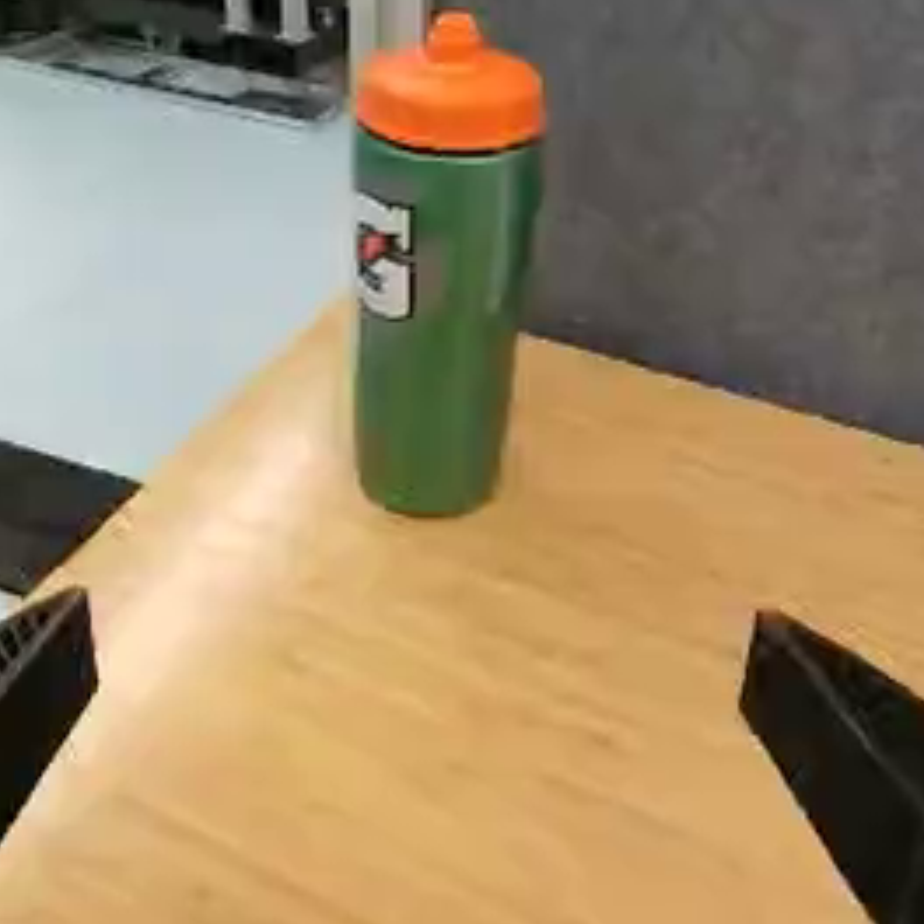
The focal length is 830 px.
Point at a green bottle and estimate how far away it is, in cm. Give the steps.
Pixel: (446, 309)
Edges: (449, 12), (449, 516)
Apparent size = 516 - 12 = 504 px
True size: about 22.4 cm
Distance = focal length * true size / apparent size = 830 * 22.4 / 504 = 36.9 cm
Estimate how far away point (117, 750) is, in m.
0.322
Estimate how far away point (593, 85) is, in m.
0.468
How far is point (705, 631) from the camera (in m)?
0.375
